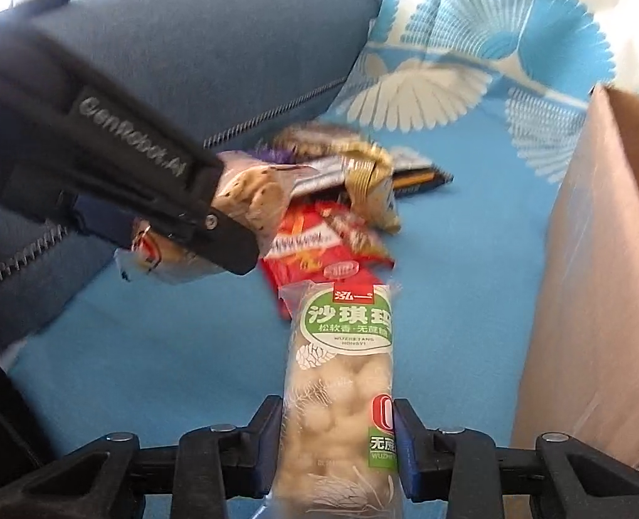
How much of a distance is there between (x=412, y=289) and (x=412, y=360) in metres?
0.06

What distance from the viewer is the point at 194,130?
0.34m

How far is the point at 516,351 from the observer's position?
254 mm

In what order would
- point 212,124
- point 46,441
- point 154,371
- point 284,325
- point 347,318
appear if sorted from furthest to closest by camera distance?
1. point 212,124
2. point 284,325
3. point 154,371
4. point 46,441
5. point 347,318

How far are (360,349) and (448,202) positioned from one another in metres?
0.26

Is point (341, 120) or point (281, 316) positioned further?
point (341, 120)

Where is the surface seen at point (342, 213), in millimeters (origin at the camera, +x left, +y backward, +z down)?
(-15, -321, -32)

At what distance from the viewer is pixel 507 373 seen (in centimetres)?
24.0

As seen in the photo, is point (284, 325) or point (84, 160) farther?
point (284, 325)

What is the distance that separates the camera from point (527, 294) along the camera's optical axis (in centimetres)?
29.4

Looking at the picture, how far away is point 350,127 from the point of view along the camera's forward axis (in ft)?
1.53

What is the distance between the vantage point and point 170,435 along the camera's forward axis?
19.0cm

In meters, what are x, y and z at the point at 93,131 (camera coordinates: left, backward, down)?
(0.050, -0.092, -0.029)

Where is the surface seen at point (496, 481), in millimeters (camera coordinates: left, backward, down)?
(-30, -69, 38)

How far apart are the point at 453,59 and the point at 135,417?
489 millimetres

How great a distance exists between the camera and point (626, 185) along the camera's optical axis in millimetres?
141

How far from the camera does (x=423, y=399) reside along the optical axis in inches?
8.79

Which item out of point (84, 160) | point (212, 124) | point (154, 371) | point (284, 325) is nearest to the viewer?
point (84, 160)

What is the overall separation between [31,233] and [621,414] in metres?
0.27

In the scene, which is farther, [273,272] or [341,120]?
[341,120]

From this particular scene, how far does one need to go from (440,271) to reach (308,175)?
0.12 meters

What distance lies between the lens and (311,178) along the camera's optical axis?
13.17 inches

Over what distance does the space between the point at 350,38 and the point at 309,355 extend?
1.605ft
